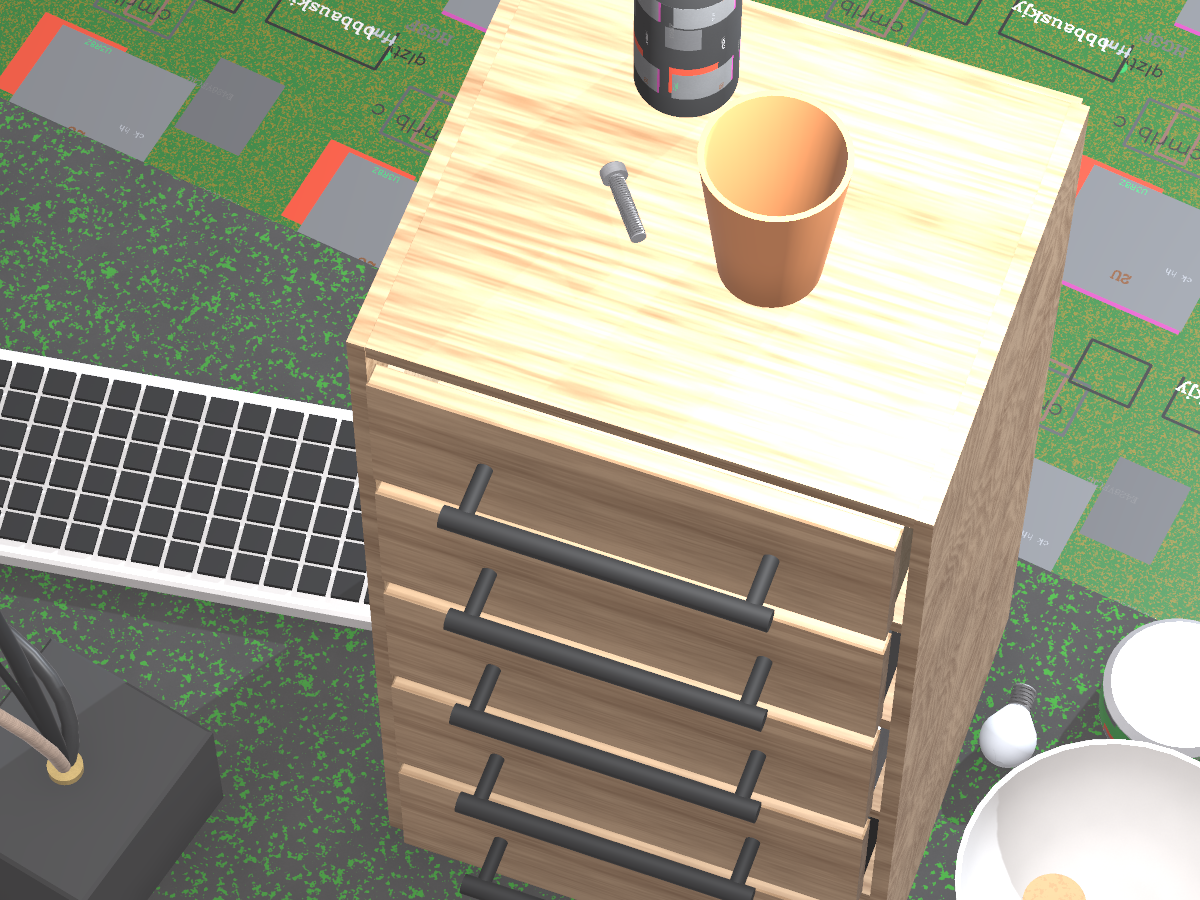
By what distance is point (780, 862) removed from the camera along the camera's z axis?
2427 mm

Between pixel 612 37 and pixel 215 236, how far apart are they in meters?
0.598

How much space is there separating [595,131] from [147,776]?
1.650 ft

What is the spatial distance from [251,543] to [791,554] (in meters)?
0.585

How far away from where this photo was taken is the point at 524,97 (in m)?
2.215

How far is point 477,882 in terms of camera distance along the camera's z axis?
2510 mm

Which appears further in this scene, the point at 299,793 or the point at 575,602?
the point at 299,793

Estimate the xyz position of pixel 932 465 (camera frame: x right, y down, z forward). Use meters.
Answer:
(0.148, 0.007, 2.117)

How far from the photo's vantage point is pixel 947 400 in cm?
213.4

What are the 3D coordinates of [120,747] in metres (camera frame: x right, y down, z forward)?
(-0.254, 0.157, 2.522)

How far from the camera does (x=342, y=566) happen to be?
2652mm

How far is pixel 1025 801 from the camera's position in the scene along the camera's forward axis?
100.69 inches

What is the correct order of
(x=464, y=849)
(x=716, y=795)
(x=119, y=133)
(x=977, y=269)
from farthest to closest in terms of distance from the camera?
(x=119, y=133), (x=464, y=849), (x=716, y=795), (x=977, y=269)

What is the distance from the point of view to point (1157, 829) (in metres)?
2.572

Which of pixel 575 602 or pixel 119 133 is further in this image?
pixel 119 133

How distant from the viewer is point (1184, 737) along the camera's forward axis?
101.56 inches

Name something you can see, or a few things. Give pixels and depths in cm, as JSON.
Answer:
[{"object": "bulb", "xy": [1010, 730], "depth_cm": 258.6}, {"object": "bolt", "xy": [623, 199], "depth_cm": 217.6}]

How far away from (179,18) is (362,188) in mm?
218
